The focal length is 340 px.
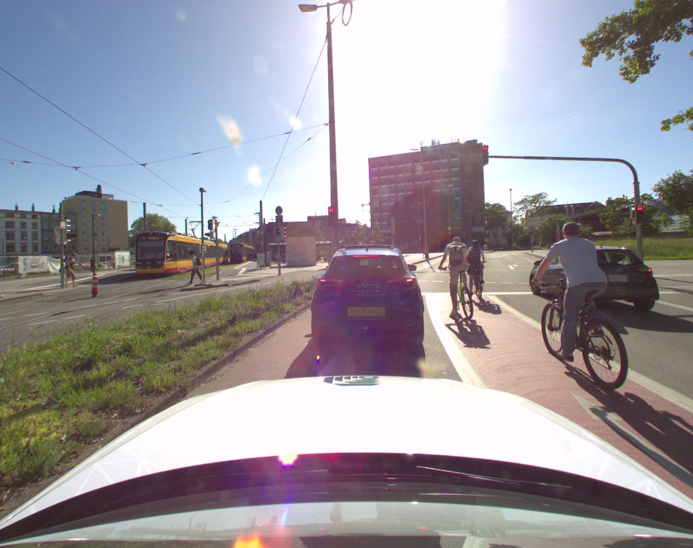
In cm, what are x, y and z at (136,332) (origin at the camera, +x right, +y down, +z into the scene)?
(-351, 95, 572)

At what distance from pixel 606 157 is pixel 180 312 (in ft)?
58.6

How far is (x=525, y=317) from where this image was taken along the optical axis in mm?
7331

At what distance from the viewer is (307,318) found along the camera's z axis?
755 cm

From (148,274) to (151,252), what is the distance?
2.51 m

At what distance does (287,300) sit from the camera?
29.3 feet

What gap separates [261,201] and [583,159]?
2981cm

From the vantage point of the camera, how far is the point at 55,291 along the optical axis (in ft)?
55.0

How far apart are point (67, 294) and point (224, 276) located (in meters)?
8.38

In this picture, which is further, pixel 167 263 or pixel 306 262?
pixel 306 262

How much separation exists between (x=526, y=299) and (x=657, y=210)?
9178 cm

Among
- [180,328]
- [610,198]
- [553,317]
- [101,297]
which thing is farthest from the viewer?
[610,198]

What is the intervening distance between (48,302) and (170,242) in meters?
13.6

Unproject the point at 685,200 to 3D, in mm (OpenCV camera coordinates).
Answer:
(41771, -9035, 41247)

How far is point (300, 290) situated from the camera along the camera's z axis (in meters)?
10.3

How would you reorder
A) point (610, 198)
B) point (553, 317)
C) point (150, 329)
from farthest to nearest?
point (610, 198) → point (150, 329) → point (553, 317)

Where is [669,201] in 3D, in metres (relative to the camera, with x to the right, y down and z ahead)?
(41.46, -9.26, 43.06)

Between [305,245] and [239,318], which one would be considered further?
[305,245]

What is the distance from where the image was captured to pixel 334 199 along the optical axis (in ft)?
46.9

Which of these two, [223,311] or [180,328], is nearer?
[180,328]

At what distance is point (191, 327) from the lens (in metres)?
5.95

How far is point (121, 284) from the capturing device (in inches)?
802

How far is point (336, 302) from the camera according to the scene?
5081 mm
